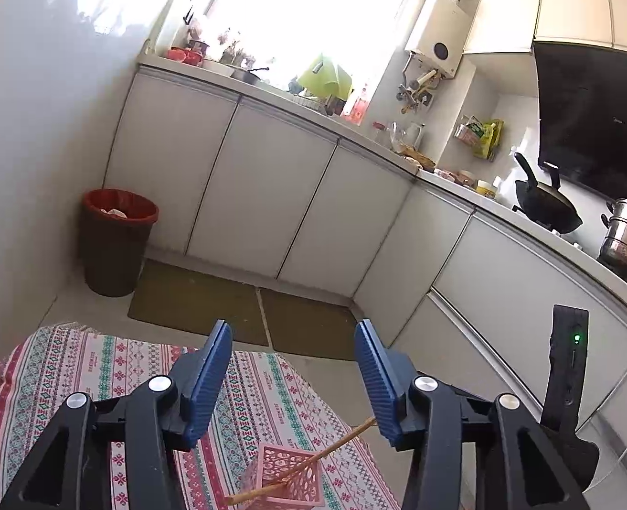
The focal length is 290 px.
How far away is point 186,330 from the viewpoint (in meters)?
0.882

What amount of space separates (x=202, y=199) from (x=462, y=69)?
66.76 inches

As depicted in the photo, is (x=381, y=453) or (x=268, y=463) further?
(x=381, y=453)

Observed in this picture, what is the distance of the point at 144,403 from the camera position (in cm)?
6.3

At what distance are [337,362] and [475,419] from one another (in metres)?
1.094

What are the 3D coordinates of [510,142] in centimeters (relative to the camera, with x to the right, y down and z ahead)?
(114.1, -63.9, 132.3)

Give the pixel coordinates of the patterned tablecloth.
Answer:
(71, 387)

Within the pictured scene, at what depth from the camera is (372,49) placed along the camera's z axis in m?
1.467

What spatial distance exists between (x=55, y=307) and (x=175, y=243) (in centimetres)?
55.7

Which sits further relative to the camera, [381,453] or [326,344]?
[326,344]

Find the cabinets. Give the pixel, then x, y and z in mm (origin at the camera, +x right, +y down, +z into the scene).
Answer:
[267, 191], at (-173, -241, 1098)

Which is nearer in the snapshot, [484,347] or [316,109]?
[484,347]

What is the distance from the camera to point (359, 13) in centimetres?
134.4

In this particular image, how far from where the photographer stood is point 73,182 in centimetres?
61.0

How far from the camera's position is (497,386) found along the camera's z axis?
66.6 centimetres

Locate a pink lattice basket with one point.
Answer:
(284,483)

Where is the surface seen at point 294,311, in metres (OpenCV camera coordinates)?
(-0.083, 0.249, 1.277)

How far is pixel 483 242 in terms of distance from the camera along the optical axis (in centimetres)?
86.2

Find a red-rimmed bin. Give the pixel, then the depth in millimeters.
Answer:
(117, 244), 744 millimeters

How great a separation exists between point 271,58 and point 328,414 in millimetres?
1657

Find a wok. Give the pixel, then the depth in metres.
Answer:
(544, 203), 0.817 metres

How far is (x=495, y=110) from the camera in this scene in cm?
143.6
